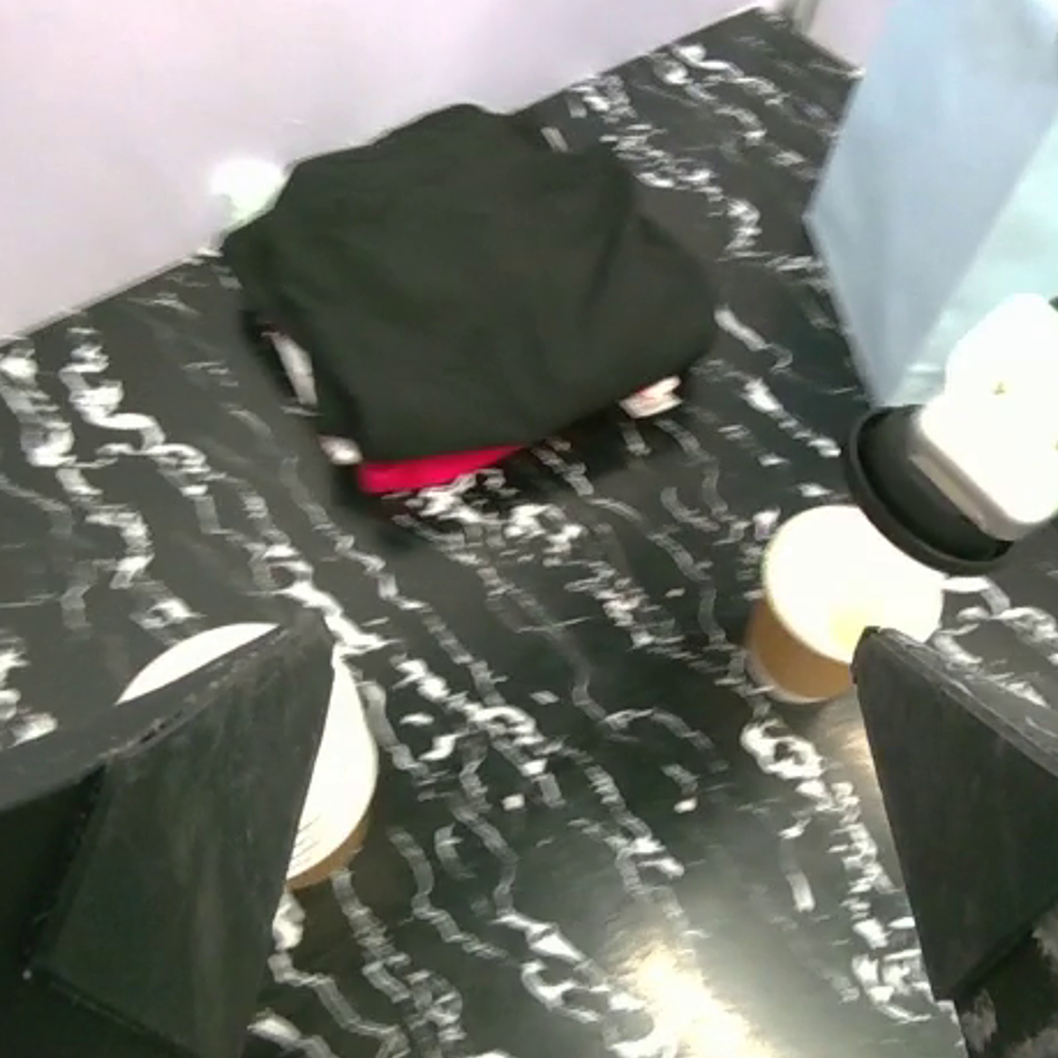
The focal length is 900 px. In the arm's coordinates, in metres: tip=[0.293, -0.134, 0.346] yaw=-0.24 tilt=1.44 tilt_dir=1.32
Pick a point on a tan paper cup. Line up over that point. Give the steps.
Tan paper cup: at (835, 580)
Spot straight below the gripper: (525, 952)
Gap right in the image ≈ 0.141 m
Gap up in the image ≈ 0.161 m
Image right, in the arm's axes = (cos(yaw), sin(yaw)) = (cos(-0.24), sin(-0.24)) = (0.971, -0.238)
Image up, in the arm's axes = (-sin(yaw), cos(yaw)) = (0.238, 0.971)
Move = gap right × image right + gap up × image up = 0.141 × (0.971, -0.238) + 0.161 × (0.238, 0.971) = (0.175, 0.123) m
Goal = tip + move = (0.293, -0.134) + (0.175, 0.123) = (0.468, -0.011) m
Distance to move = √(0.175² + 0.123²) = 0.214 m
Lined up already (within 0.02 m)? 0.214 ≥ 0.02, so no
